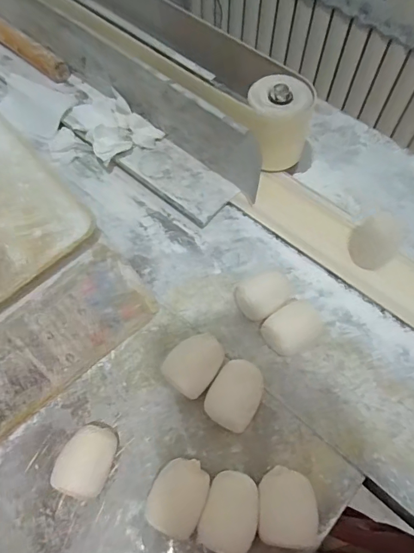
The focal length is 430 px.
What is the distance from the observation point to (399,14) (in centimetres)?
102.3

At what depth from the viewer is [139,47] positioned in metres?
0.537

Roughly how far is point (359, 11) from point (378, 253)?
892 mm

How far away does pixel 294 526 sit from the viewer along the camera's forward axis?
37.8 centimetres

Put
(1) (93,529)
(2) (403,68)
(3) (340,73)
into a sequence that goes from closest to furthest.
(1) (93,529)
(2) (403,68)
(3) (340,73)

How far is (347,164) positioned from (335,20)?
0.789 m

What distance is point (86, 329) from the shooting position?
0.450 metres

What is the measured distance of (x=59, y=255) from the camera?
41.3 cm

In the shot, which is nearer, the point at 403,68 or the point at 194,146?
the point at 194,146

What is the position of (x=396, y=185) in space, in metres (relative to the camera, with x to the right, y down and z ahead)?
(0.257, -0.124, 0.580)

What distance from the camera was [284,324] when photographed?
0.467m

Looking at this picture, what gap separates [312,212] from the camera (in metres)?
0.557

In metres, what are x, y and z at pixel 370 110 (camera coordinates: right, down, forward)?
(0.484, -0.491, 1.268)

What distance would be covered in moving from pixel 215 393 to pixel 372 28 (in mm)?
1088

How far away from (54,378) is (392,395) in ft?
1.167

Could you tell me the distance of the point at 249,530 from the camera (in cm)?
37.5

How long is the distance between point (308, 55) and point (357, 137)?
0.815 metres

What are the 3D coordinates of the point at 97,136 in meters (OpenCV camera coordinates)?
(-0.145, -0.185, 0.567)

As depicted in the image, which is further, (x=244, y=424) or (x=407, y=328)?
(x=407, y=328)

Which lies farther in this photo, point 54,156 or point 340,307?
point 54,156

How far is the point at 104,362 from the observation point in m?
0.470

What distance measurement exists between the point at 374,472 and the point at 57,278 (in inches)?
14.46

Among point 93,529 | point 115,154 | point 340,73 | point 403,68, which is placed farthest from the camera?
point 340,73
